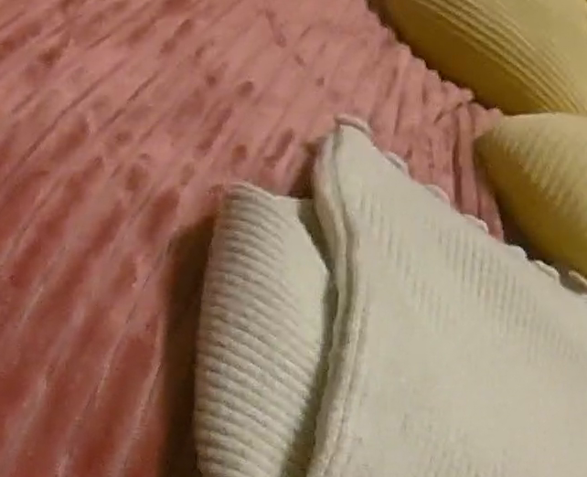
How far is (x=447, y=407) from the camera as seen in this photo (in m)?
0.174

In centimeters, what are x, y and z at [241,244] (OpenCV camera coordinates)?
(-1.2, 0.1, 16.7)

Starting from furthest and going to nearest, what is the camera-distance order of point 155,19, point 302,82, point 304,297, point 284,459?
point 302,82
point 155,19
point 304,297
point 284,459

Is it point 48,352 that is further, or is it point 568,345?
point 568,345

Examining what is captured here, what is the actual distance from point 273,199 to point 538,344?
0.108 m

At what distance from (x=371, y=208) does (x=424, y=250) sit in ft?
0.073

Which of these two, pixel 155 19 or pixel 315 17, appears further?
pixel 315 17

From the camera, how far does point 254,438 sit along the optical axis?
13.8 cm

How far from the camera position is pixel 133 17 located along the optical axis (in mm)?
257

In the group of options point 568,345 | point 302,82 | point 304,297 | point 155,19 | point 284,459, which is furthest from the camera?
point 302,82

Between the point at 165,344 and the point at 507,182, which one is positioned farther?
the point at 507,182

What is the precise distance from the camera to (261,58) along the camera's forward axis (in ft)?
0.976

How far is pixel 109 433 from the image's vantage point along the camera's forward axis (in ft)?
0.498

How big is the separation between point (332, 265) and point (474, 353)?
0.054 m

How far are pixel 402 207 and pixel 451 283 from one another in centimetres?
2.9

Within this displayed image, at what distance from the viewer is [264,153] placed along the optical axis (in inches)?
9.90

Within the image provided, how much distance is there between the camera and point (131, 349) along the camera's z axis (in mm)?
169

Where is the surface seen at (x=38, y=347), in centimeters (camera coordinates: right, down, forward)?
(-6.1, 2.4, 15.4)

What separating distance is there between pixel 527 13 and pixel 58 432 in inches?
15.08

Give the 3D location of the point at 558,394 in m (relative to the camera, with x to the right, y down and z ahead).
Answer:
(0.089, 0.050, 0.214)

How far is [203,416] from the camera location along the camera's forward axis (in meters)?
0.141

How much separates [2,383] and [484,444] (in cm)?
12.5

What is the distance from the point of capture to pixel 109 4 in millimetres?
252
